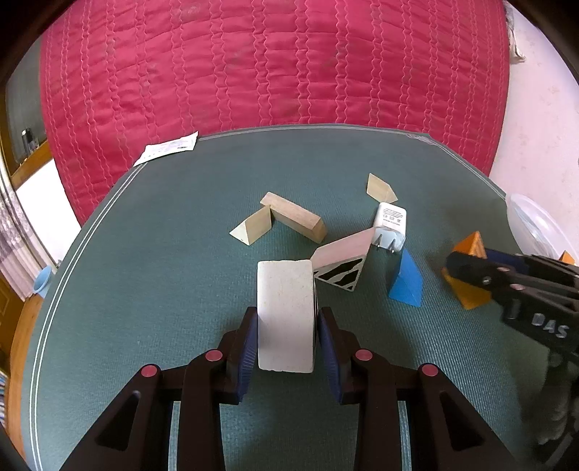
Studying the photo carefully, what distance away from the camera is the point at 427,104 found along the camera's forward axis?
473 mm

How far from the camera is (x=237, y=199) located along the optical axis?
0.802ft

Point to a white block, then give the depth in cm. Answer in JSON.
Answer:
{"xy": [285, 311], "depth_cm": 11.0}

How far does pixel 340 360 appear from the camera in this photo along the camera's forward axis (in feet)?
0.249

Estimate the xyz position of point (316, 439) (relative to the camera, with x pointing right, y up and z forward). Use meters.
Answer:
(0.013, -0.099, 0.090)

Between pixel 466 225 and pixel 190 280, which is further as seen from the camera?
pixel 466 225

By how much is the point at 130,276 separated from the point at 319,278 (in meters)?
0.171

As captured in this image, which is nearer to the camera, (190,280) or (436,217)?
(190,280)

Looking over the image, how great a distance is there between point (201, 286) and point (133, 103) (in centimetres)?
57.2

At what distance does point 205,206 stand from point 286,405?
0.216 m

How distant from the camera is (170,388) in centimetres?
6.2

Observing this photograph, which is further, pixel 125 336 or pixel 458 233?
pixel 458 233

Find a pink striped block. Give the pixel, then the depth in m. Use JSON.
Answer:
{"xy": [342, 257], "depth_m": 0.143}

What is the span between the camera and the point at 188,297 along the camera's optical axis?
0.156 metres

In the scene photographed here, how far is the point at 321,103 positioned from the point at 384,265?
0.494m

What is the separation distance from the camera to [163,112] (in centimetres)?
40.9

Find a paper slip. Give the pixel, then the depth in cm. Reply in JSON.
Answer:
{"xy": [168, 148], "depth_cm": 39.9}

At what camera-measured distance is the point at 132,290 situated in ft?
0.521

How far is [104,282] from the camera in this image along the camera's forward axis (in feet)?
0.537

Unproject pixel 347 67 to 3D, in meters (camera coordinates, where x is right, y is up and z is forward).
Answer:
(0.141, 0.473, 0.403)
